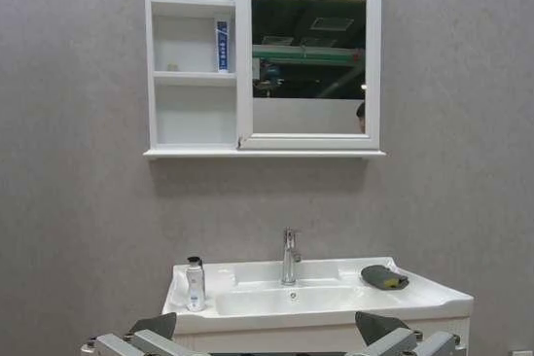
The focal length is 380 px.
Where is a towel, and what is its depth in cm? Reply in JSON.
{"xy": [384, 276], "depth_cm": 125.8}
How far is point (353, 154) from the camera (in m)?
1.28
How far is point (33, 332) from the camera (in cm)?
131.1
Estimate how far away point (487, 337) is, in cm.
155.7
